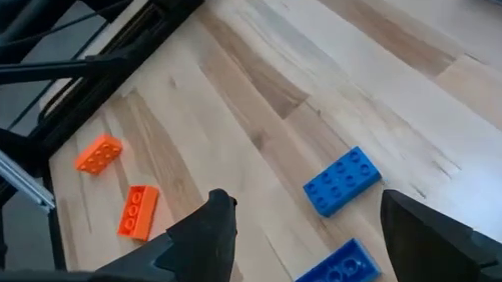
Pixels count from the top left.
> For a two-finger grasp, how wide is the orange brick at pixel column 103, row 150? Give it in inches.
1.4 in
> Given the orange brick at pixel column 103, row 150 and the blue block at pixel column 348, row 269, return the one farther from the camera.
the orange brick
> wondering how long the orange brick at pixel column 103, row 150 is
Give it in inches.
2.7 in
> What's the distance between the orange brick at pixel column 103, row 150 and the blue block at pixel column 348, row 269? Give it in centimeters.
38.7 cm
